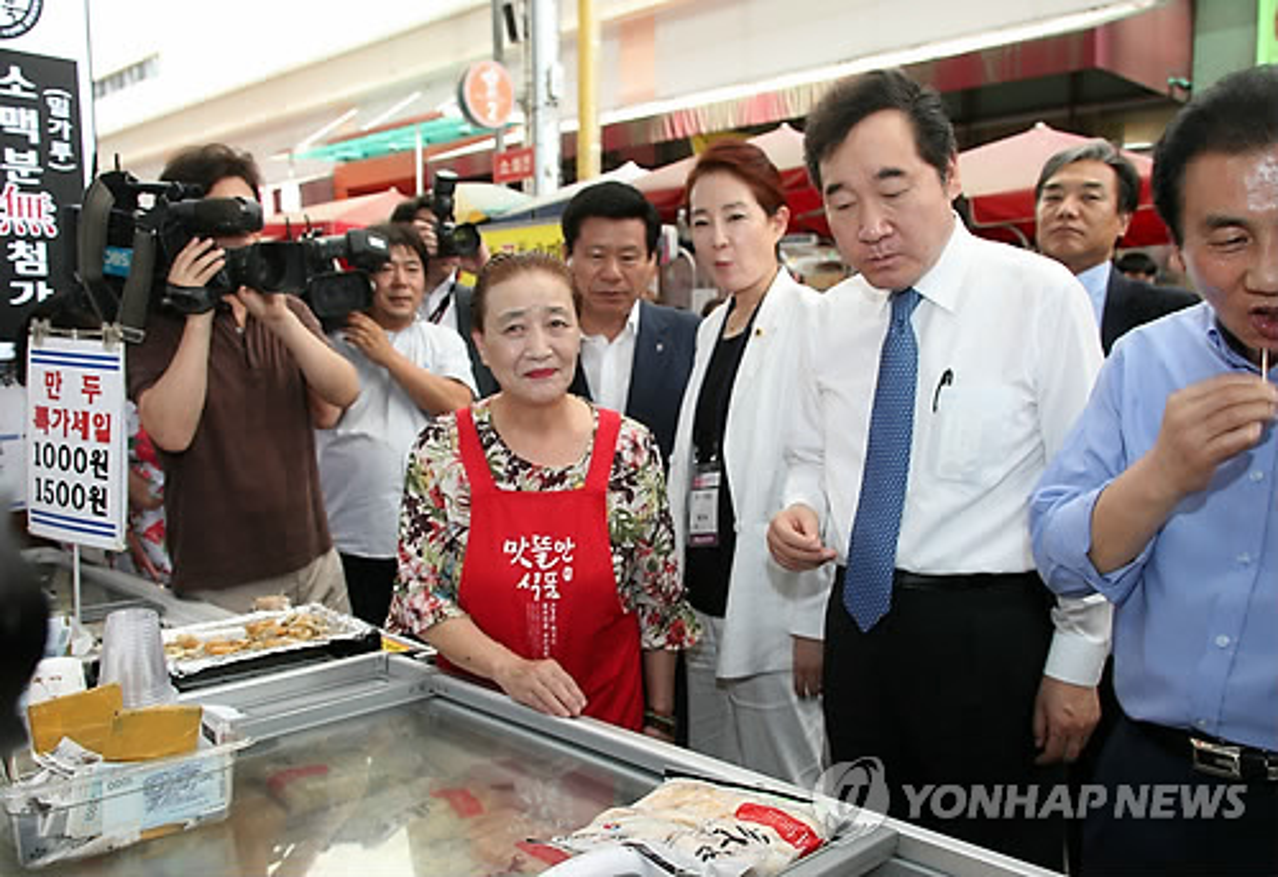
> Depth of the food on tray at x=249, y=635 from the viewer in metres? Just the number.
2.38
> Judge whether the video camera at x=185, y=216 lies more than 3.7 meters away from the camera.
No.
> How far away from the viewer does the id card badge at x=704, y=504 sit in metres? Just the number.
2.89
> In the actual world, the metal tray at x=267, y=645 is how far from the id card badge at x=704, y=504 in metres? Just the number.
0.94
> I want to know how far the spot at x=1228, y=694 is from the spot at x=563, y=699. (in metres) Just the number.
0.87
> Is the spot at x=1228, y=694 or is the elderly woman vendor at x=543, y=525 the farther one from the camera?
elderly woman vendor at x=543, y=525
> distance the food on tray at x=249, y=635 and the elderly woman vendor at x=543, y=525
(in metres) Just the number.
0.51
